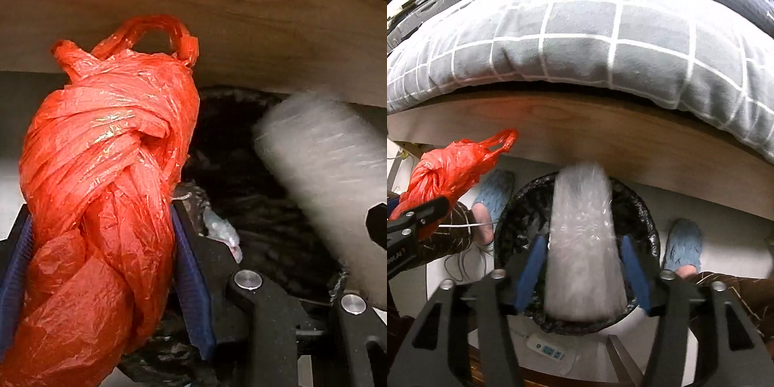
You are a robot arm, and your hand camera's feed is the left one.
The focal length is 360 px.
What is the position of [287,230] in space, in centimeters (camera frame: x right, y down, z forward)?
(11.7, 4.8, 44.3)

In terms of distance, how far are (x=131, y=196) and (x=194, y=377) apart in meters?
0.255

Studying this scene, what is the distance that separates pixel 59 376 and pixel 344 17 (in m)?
0.245

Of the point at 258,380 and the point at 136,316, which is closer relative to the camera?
the point at 258,380

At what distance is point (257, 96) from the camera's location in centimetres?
33.3

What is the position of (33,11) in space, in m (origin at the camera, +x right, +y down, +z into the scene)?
(-0.095, -0.112, 0.187)

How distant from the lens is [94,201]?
3.68 inches

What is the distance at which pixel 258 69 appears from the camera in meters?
0.294

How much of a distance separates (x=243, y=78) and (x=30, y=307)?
27.5cm

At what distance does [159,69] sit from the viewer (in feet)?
0.393

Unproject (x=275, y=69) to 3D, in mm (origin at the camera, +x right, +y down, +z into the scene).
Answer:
(73, -101, 293)

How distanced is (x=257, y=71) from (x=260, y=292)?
25.2 centimetres

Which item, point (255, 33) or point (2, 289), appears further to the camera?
point (255, 33)

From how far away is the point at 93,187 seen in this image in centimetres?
9.3

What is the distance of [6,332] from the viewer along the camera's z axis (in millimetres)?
69

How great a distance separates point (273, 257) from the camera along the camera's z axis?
46.3 centimetres

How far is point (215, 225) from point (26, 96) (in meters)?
0.345

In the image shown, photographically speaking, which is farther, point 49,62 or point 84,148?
point 49,62

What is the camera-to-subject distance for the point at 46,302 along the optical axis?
0.082 meters

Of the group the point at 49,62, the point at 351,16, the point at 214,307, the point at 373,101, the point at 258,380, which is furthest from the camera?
the point at 373,101

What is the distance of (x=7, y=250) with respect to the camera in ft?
0.270

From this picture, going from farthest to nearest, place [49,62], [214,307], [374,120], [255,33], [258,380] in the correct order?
[374,120] → [49,62] → [255,33] → [214,307] → [258,380]

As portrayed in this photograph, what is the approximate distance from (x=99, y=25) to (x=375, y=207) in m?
0.195
